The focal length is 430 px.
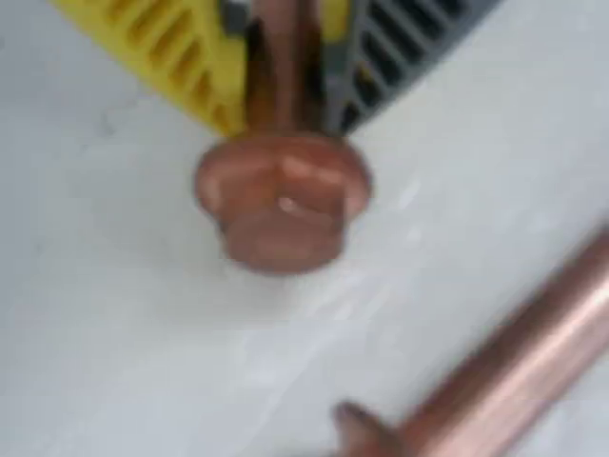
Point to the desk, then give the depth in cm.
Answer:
(115,315), 15.6 cm

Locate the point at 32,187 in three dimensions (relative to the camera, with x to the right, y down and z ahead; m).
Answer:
(-0.092, -0.014, 0.146)

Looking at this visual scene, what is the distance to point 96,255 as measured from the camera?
0.152 metres

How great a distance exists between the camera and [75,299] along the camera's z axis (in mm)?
154

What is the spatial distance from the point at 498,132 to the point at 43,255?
0.543ft

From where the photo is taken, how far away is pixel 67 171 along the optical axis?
0.146 meters

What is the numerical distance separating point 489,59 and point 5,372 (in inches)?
8.11

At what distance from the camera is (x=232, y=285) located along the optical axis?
0.157 m

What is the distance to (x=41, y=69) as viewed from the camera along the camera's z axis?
140 millimetres

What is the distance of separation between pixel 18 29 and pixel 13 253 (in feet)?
0.243

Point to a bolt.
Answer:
(283, 200)

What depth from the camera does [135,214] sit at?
0.492 ft

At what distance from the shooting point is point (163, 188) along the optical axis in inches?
5.86

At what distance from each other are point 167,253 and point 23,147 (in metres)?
0.059

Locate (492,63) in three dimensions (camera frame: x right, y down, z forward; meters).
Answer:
(0.064, -0.057, 0.148)

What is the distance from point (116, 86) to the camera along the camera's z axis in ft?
0.465
